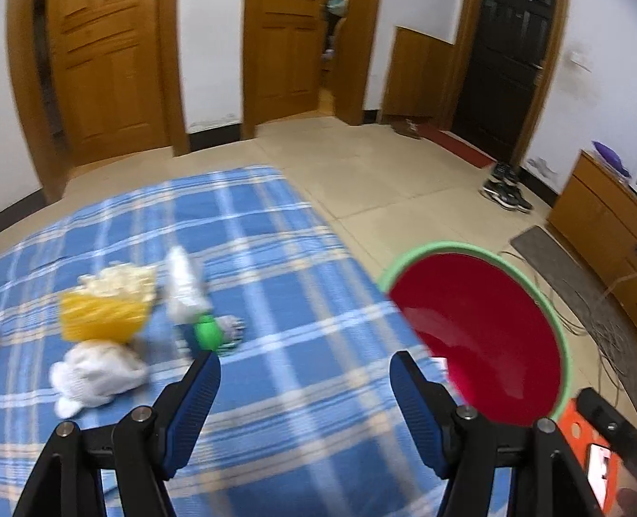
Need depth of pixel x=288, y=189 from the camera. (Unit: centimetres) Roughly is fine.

Approximately 35 centimetres

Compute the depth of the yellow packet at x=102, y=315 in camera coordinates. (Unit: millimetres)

Approximately 127 millimetres

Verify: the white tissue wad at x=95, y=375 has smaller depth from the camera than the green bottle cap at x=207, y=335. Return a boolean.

True

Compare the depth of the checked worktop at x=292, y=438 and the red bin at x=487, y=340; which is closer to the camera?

The checked worktop

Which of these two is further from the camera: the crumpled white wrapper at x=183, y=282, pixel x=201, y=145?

Pixel x=201, y=145

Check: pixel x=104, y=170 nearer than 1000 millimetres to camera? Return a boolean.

False

